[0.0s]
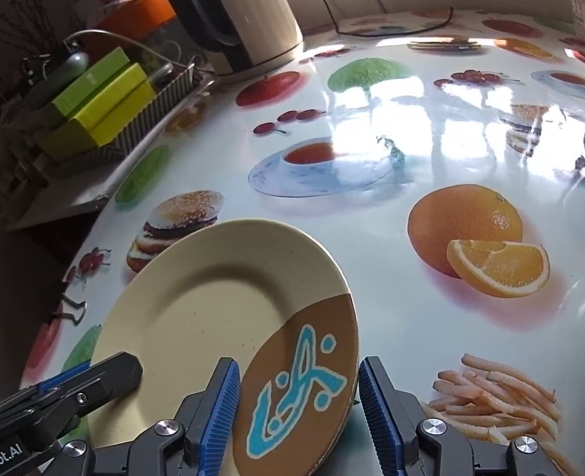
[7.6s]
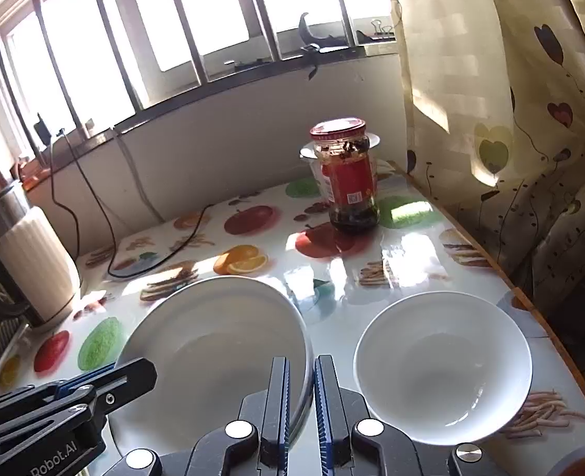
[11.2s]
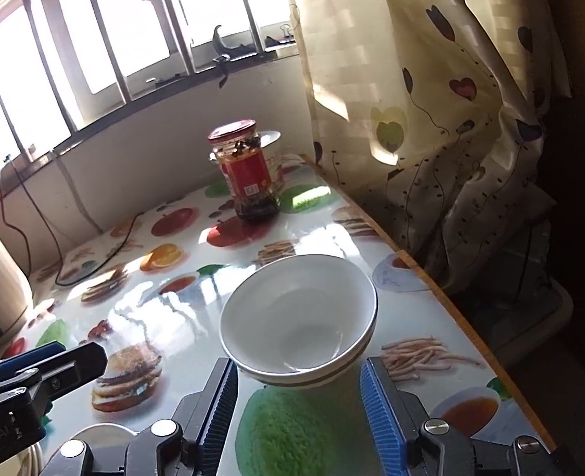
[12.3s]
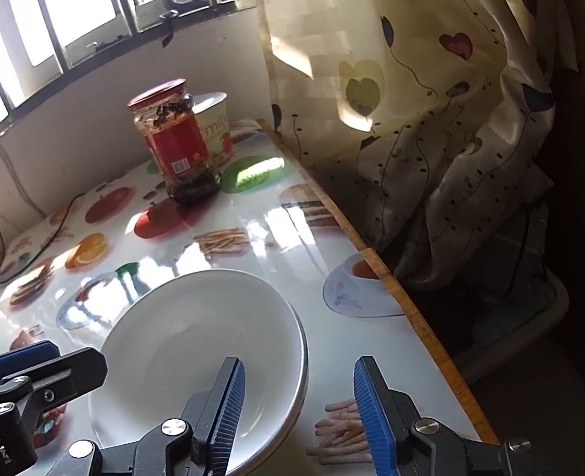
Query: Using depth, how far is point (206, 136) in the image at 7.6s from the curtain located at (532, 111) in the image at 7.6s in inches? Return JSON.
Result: {"value_in": 22.7}
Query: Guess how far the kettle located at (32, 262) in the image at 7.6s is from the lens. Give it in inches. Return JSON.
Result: {"value_in": 14.9}
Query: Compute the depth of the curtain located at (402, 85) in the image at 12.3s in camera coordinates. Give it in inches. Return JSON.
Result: {"value_in": 14.1}
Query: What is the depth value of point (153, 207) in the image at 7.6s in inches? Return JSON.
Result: {"value_in": 24.7}
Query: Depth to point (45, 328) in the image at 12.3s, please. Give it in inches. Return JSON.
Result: {"value_in": 9.9}
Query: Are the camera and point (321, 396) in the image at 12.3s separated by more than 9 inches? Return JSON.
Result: {"value": false}
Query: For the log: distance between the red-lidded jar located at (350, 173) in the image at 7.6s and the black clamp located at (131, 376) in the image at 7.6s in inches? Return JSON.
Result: {"value_in": 11.9}
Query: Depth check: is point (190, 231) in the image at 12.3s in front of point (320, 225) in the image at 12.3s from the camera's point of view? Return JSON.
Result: {"value": false}
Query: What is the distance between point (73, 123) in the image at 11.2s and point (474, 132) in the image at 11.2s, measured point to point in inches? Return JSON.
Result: {"value_in": 30.1}
